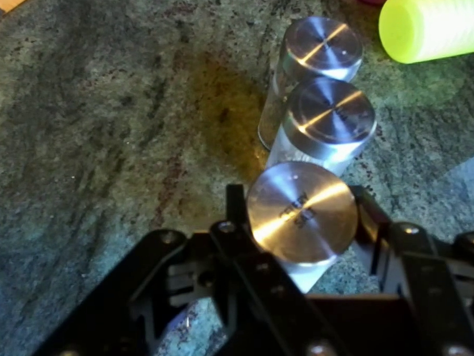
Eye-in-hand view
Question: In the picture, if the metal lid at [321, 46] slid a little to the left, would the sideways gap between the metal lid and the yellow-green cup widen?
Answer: yes

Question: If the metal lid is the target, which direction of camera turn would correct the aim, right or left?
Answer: right

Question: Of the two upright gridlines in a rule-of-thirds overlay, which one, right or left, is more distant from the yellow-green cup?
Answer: left

